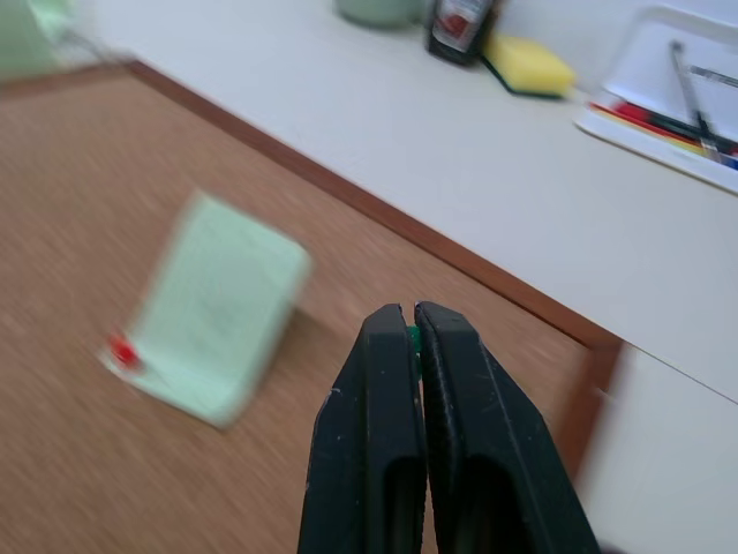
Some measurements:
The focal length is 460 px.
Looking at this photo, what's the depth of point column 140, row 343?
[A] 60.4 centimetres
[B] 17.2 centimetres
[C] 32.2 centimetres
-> B
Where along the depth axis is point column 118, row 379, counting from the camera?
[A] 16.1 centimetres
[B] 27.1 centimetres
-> A
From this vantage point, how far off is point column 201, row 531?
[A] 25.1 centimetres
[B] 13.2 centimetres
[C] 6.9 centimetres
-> B
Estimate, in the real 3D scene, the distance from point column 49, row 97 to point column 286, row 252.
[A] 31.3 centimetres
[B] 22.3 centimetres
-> B
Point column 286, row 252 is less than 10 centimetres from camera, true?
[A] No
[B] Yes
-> A
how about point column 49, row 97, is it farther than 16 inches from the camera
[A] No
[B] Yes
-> A
